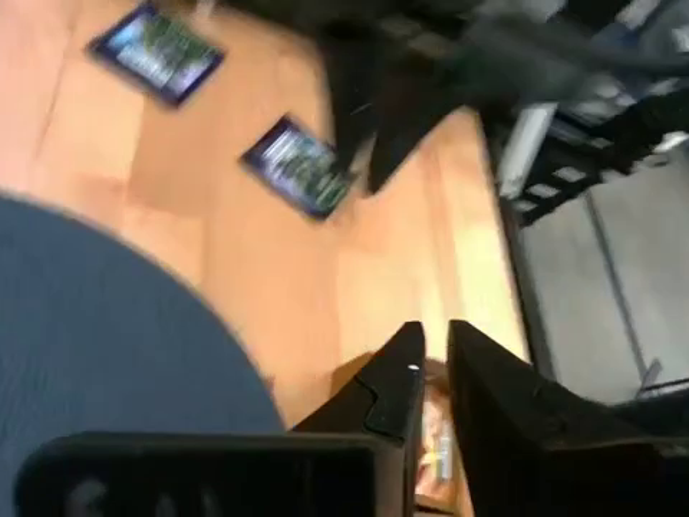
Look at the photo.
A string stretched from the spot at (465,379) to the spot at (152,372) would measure 223 mm.
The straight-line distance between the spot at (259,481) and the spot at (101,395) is 246 mm.
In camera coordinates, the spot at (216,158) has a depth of 338 mm.
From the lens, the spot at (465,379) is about 81 mm away.
